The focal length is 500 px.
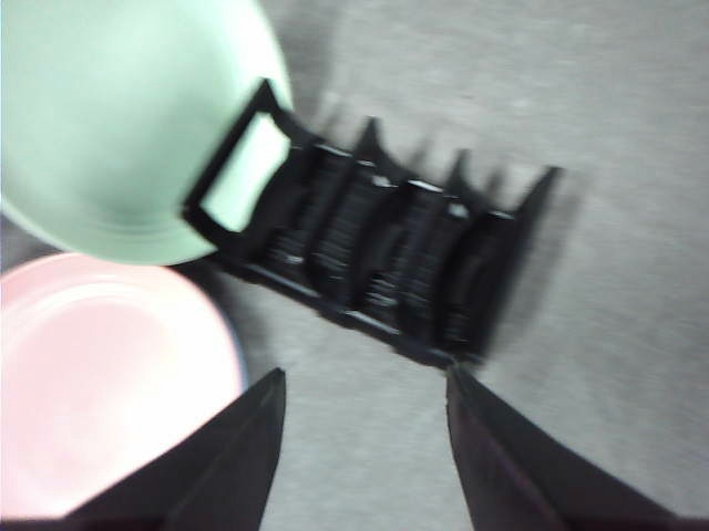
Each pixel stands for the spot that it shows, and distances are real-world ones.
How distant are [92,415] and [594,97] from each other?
0.41m

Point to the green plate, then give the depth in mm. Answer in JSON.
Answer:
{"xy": [123, 123], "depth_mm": 295}

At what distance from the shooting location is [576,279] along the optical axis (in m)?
0.33

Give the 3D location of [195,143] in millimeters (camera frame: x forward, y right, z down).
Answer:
(327, -109, -79)

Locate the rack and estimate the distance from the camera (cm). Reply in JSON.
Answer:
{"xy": [377, 260], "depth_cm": 32.5}

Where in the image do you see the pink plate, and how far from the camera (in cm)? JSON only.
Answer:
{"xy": [101, 377], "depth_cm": 32.7}

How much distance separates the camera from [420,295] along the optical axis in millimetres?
314

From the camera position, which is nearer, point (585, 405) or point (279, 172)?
point (585, 405)

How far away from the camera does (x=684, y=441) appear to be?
28.9cm

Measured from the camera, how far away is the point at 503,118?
37.6 cm

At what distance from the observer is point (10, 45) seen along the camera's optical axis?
9.90 inches

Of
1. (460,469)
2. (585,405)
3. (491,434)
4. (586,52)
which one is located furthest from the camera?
(586,52)

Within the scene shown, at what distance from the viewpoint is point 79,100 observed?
0.28 metres

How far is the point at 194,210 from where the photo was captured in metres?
0.29

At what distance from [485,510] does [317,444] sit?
9.03 inches

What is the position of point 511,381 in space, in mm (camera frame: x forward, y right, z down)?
(310, 91, 73)

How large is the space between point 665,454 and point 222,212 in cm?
30.8

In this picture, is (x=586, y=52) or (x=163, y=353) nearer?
(x=163, y=353)

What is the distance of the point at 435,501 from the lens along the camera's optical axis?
290 mm

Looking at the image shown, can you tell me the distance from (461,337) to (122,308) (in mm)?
226
